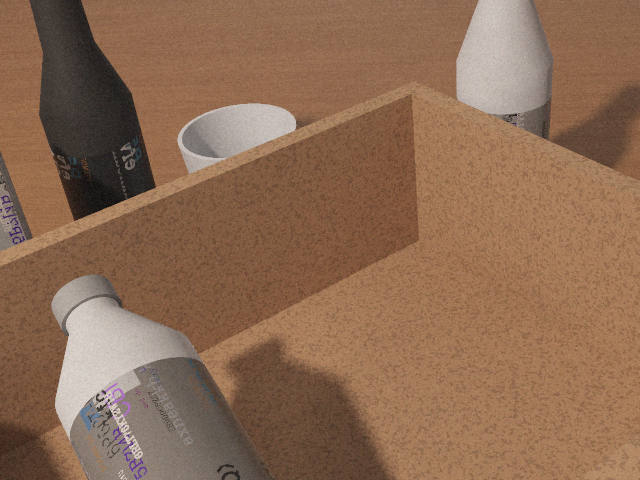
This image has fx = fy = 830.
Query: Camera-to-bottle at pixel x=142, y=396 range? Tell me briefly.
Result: Approximately 33cm.
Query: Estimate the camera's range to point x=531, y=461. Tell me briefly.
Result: I'd estimate 43cm.
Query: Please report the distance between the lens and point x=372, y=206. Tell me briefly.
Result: Close to 56cm.
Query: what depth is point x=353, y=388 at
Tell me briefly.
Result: Looks like 49cm.
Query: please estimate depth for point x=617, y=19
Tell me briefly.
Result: Roughly 91cm.
